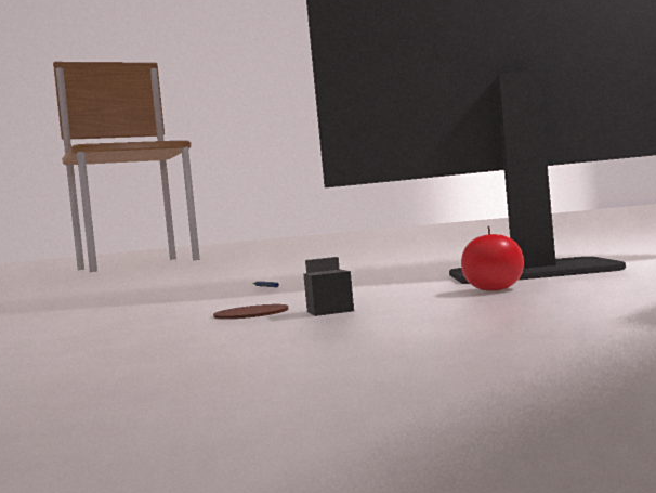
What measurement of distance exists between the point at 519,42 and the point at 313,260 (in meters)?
0.518

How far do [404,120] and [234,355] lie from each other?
1.788 ft

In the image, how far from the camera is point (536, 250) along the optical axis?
0.990m

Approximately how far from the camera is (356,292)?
0.990 m

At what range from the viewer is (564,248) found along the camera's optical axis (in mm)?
1444

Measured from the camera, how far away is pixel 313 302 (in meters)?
0.777

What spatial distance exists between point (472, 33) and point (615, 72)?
20.7cm

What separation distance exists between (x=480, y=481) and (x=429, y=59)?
83.1 cm

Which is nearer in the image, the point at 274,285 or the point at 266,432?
the point at 266,432

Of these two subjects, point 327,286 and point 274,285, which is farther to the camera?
point 274,285

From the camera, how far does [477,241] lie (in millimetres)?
835

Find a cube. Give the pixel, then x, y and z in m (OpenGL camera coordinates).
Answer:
(328, 293), at (0.001, -0.051, -0.779)

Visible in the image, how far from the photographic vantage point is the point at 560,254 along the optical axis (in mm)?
1314

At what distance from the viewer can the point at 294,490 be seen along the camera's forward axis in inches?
10.81

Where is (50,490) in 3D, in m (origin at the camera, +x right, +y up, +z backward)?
(-0.117, -0.102, -0.302)

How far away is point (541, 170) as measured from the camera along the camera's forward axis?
3.233 feet

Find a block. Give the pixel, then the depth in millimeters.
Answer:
(322,264), 1299 millimeters

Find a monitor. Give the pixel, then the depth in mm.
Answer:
(494, 89), 1010 mm

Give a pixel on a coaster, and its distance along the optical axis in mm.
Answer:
[250, 311], 845 mm

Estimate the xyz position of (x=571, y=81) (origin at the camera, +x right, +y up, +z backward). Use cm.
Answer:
(34.1, 23.1, -100.4)

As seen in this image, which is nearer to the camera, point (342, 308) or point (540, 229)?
point (342, 308)
